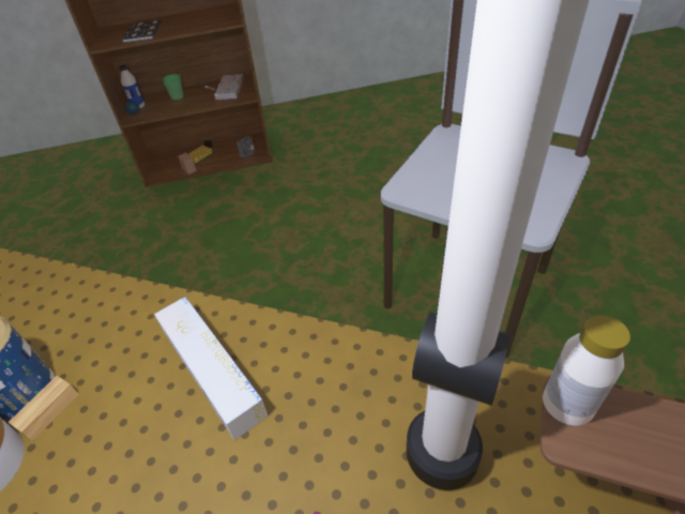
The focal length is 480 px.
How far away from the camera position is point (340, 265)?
175.3 cm

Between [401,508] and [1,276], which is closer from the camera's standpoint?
[401,508]

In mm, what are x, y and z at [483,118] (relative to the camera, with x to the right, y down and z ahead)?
(63, -62, 221)

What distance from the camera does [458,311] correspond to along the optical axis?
0.310 m

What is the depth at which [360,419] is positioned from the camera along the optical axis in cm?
52.9

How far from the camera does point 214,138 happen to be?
2.383m

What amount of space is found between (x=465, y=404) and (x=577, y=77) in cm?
112.2

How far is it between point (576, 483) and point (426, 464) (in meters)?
0.145

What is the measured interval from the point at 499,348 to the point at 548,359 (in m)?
1.215

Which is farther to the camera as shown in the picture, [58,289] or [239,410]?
[58,289]

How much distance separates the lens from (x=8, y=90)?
2.267 m

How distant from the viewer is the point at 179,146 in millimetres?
2362

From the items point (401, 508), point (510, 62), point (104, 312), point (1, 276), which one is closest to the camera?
point (510, 62)

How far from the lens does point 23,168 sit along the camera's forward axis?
2.372 m

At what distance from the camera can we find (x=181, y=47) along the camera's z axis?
2057 mm

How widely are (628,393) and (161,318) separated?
1.656 ft

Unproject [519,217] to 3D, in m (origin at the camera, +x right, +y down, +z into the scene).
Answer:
(0.091, -0.020, 0.255)
